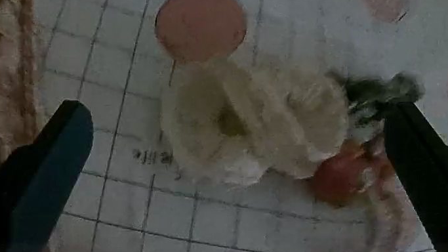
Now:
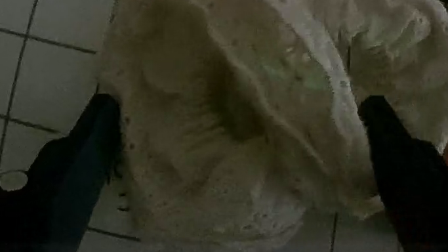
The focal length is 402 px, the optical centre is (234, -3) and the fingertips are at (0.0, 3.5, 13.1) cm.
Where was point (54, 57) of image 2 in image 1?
[139, 102]
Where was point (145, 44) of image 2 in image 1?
[190, 97]
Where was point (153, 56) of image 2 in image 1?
[192, 103]
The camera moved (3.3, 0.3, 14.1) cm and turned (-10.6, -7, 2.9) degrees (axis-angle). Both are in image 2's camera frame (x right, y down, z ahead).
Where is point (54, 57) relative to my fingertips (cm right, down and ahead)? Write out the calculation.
Match in image 1: (139, 102)
Lens distortion: large, but it mostly cancels out here
Without the rotation = (139, 102) rotated by (10.6, 7, -2.9) degrees = (195, 27)
Shift in x = 195 − 54 = 141 px
Pixels from centre = 195 − 234 = -39 px
Depth = (focal length × move right − pixels from centre × move ahead) / shift = (402 × 3.3 − (-39) × 14.1) / 141 = (1326.6 − (-549.9)) / 141 = 1876.5 / 141 = 13.3 cm
Right of the camera ≈ -6.4 cm
Down from the camera ≈ 2.1 cm
From the fingertips = (right, down, depth) − fingertips = (-6.4, 2.1, 13.3) − (0.0, 3.5, 13.1) = (-6.4, -1.4, 0.2) cm
Between the fingers? no
